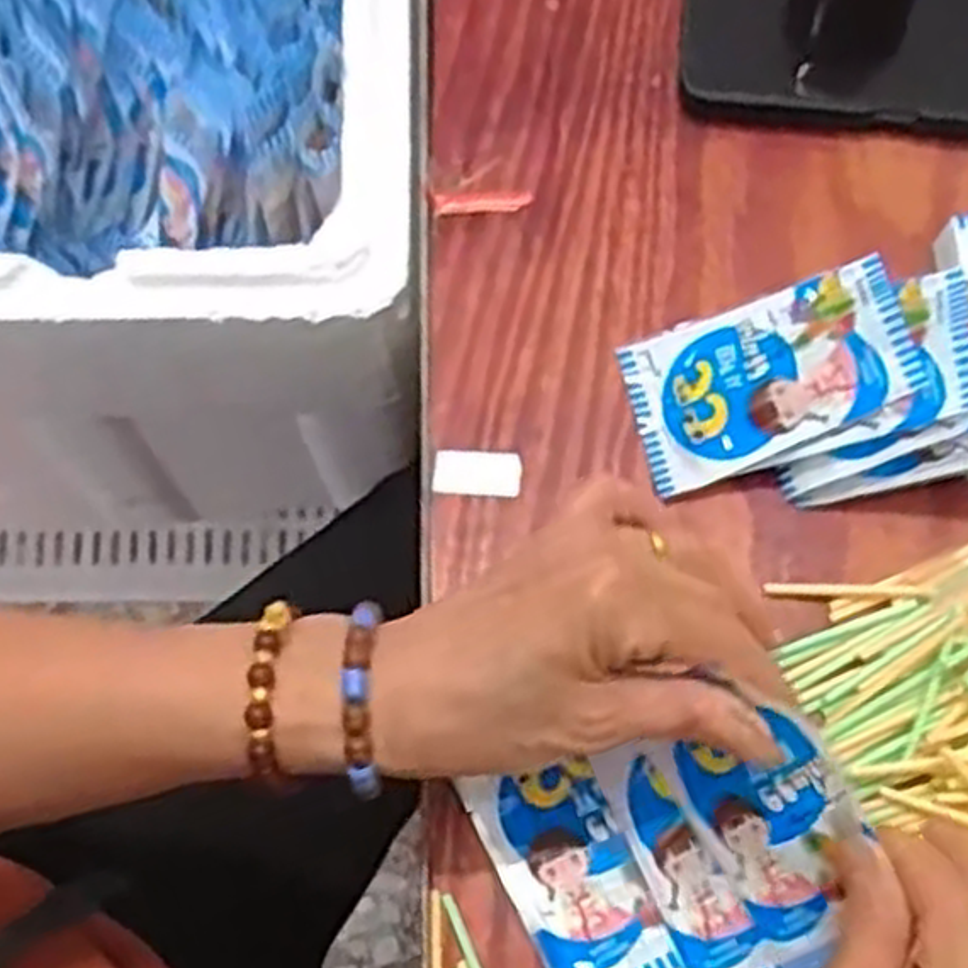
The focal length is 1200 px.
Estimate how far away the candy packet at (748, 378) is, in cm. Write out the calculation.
Edge pixels: (635, 428), (906, 329)
True span ≈ 10.8 cm
Span in the image = √((906 − 635)² + (428 − 329)²) = 289 px
Depth = focal length × true span ÷ span in the image = 1200 × 10.8 ÷ 289 = 44.8 cm
